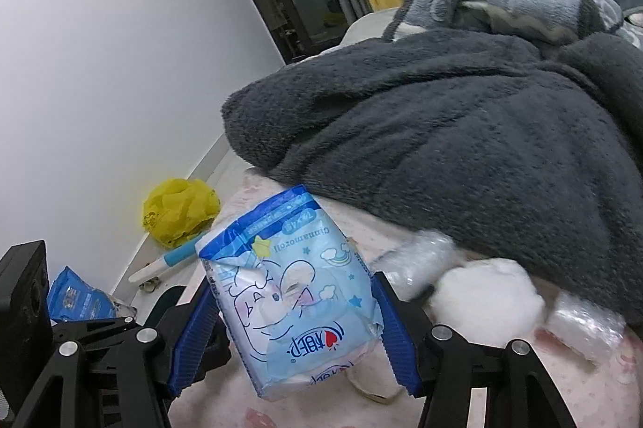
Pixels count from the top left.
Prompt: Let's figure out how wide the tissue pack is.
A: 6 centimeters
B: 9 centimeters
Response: A

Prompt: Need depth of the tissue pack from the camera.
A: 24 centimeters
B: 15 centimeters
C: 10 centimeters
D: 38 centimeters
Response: C

